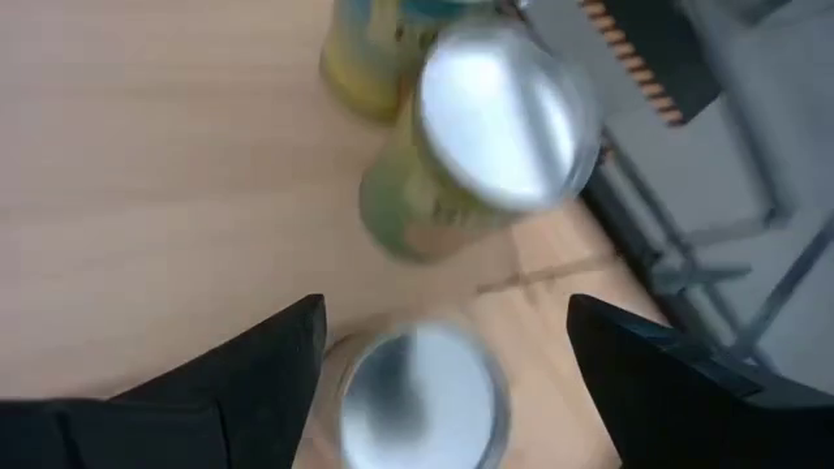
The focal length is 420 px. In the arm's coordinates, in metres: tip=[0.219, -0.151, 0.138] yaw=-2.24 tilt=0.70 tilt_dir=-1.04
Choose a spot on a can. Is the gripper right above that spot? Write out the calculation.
Can: pixel (488, 156)
Where the gripper would land: (395, 327)
Offset right in the picture ≈ 0.018 m
Offset up in the picture ≈ 0.051 m
Picture right, in the arm's axes = (cos(yaw), sin(yaw)) = (cos(-2.24), sin(-2.24)) = (-0.620, -0.784)
Picture up, in the arm's axes = (-sin(yaw), cos(yaw)) = (0.784, -0.620)
Move = offset right × picture right + offset up × picture up = 0.018 × (-0.620, -0.784) + 0.051 × (0.784, -0.620) = (0.029, -0.046) m
Target = tip + move = (0.219, -0.151) + (0.029, -0.046) = (0.248, -0.197) m
Length of the move = √(0.029² + (-0.046)²) = 0.054 m
Lined up (within 0.02 m)? 0.054 ≥ 0.02, so no
